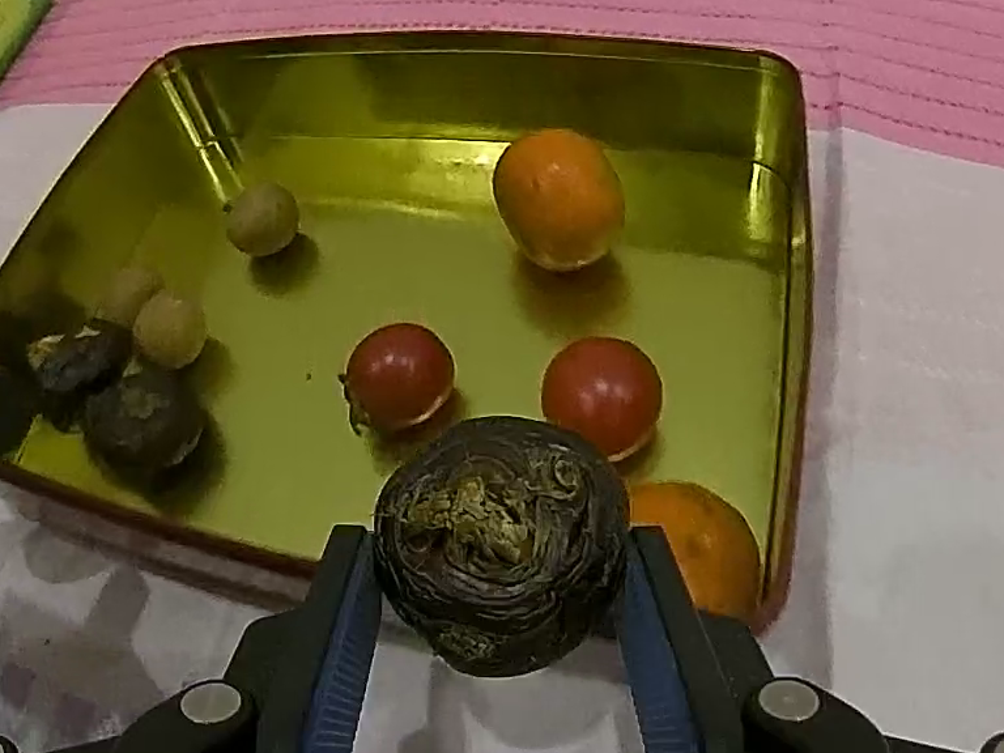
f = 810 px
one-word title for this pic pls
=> Sorting
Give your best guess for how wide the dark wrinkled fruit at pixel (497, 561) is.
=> 3.8 centimeters
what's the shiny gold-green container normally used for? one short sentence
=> It's used for storing or carrying small items.
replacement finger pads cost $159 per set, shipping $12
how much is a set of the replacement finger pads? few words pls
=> $159 per set
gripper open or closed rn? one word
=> Closed
